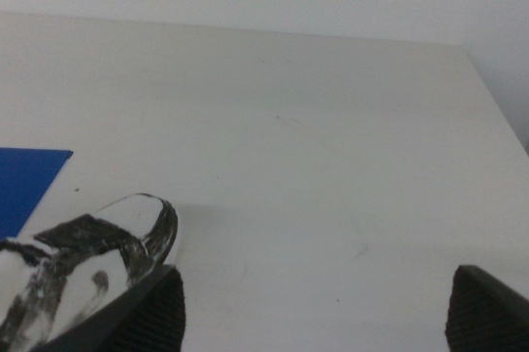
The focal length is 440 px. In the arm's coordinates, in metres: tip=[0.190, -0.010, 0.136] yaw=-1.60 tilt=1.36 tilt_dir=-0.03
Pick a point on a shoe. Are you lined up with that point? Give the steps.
Shoe: at (80, 265)
Going straight down, the gripper lands: below the image
Gap right in the image: about -0.110 m
Gap up in the image: about 0.078 m
Image right, in the arm's axes = (cos(yaw), sin(yaw)) = (cos(-1.60), sin(-1.60)) = (-0.029, -1.000)
Image up, in the arm's axes = (-sin(yaw), cos(yaw)) = (1.000, -0.029)
Move = gap right * image right + gap up * image up = -0.110 * (-0.029, -1.000) + 0.078 * (1.000, -0.029) = (0.081, 0.108) m
Target = tip + move = (0.190, -0.010) + (0.081, 0.108) = (0.271, 0.098) m
Distance to move = sqrt(0.081^2 + 0.108^2) = 0.135 m
Lined up (within 0.02 m)? 0.135 >= 0.02, so no
